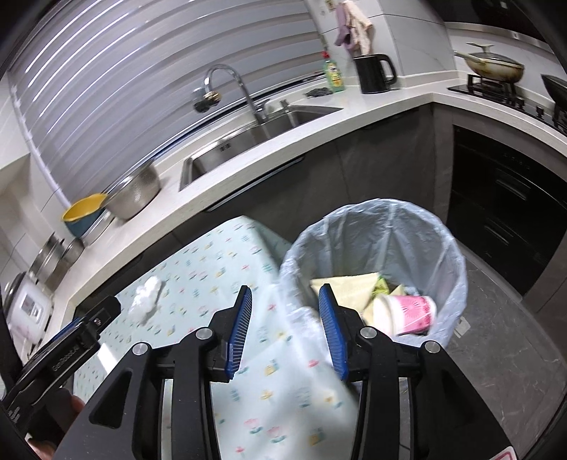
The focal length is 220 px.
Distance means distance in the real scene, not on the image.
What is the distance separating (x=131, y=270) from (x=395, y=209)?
655mm

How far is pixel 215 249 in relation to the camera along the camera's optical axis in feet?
1.375

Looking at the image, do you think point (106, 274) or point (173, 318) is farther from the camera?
point (106, 274)

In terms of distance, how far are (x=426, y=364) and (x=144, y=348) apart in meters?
0.101

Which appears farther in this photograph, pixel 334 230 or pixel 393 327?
pixel 334 230

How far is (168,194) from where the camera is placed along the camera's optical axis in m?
0.600

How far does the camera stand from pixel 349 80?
35.52 inches

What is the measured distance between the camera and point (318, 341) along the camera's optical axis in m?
0.210

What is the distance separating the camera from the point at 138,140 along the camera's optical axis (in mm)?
812

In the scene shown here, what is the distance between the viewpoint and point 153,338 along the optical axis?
30.9cm

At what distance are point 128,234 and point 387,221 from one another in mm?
660

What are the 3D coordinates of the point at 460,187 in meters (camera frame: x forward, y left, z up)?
(0.714, -0.765, 0.222)

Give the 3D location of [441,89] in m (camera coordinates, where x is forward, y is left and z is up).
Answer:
(0.557, -0.633, 0.600)

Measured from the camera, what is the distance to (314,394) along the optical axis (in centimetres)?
18.0

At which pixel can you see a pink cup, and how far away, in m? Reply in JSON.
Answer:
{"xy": [407, 312], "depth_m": 0.253}

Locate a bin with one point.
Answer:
[375, 268]

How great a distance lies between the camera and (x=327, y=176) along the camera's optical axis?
614mm

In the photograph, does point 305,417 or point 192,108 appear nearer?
point 305,417

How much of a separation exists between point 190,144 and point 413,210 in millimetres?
957
